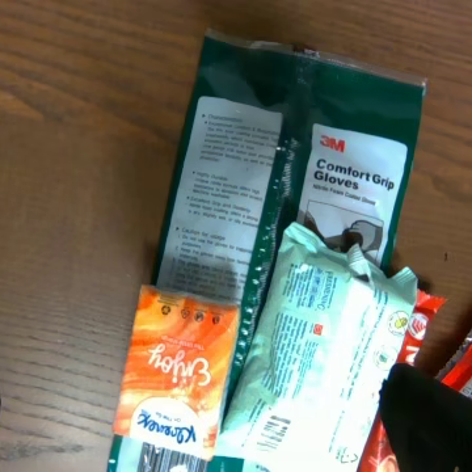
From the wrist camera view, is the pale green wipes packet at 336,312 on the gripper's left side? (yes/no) No
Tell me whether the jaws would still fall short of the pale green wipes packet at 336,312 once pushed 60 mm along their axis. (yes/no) Yes
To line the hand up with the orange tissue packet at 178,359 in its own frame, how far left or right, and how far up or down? The sideways and vertical offset from the gripper's axis to the orange tissue packet at 178,359 is 3 mm left and 69 mm down.
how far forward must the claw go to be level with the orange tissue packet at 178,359 Roughly 85 mm ahead of the tips.
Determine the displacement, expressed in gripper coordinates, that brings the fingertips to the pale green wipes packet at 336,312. Shift 75 mm right, 55 mm down and 102 mm forward.
